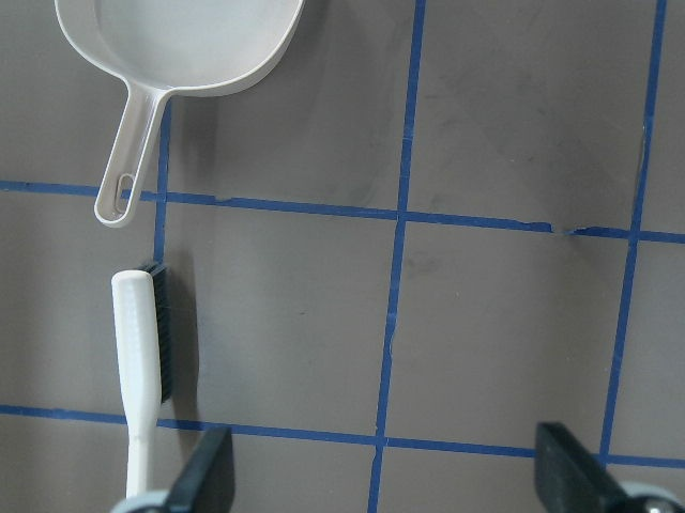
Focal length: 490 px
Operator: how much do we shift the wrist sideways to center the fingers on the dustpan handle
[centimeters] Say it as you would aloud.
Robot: Left: nineteen centimetres
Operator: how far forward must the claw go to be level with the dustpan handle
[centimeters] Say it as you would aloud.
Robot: Thirty centimetres
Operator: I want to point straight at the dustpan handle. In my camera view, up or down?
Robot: Up
